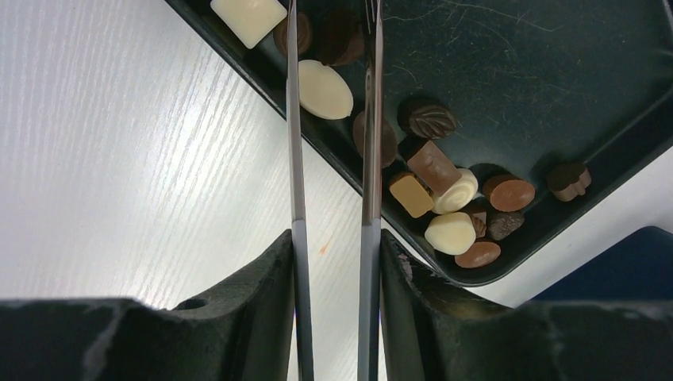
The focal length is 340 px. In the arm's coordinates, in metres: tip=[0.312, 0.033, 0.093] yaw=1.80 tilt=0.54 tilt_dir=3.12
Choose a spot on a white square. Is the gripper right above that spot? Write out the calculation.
White square: at (251, 16)
Where the gripper would land: (319, 175)
Error right in the image: about -0.034 m
Error up in the image: about 0.093 m
Image right, in the arm's axes = (cos(yaw), sin(yaw)) = (cos(1.80), sin(1.80)) = (-0.227, 0.974)
Image up, in the arm's axes = (-sin(yaw), cos(yaw)) = (-0.974, -0.227)
Move = error right * image right + error up * image up = -0.034 * (-0.227, 0.974) + 0.093 * (-0.974, -0.227) = (-0.083, -0.054) m
Goal = tip + move = (0.312, 0.033) + (-0.083, -0.054) = (0.229, -0.021) m
Length of the move = sqrt((-0.083)^2 + (-0.054)^2) = 0.099 m
Lined up (within 0.02 m)? 0.099 >= 0.02, so no
